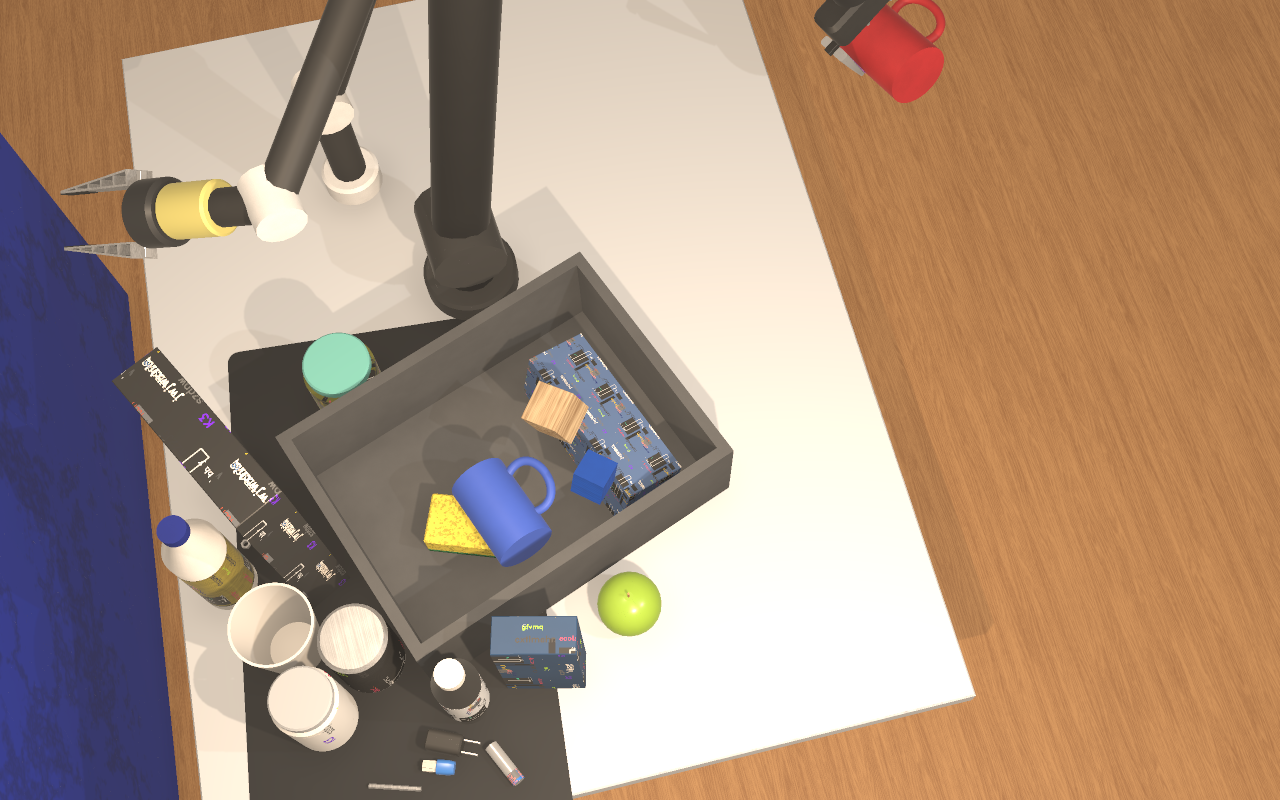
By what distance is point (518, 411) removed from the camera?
5.306 ft

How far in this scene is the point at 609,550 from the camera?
1.487 metres

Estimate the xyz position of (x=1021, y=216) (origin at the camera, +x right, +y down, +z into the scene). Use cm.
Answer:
(67.7, -32.6, 241.3)

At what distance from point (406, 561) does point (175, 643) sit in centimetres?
77.8

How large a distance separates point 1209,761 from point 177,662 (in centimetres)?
158.7

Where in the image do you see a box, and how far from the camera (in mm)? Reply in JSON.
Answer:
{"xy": [605, 421], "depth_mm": 1525}

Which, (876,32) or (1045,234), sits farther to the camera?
(1045,234)

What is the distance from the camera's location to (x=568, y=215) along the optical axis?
67.93 inches

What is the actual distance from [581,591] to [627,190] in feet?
1.732

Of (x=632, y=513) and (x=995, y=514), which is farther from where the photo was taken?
(x=995, y=514)

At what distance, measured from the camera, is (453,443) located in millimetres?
1603

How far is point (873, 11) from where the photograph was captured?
1.433m

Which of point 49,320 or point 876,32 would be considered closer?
point 876,32

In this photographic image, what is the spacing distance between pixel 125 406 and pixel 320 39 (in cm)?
104.4

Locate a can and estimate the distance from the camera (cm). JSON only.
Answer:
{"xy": [361, 648], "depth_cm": 140.1}

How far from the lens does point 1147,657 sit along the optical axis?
82.81 inches

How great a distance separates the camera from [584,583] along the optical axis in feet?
5.030

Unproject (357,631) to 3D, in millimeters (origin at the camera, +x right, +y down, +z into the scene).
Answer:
(-293, 240, 1408)

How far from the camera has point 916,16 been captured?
8.489 feet
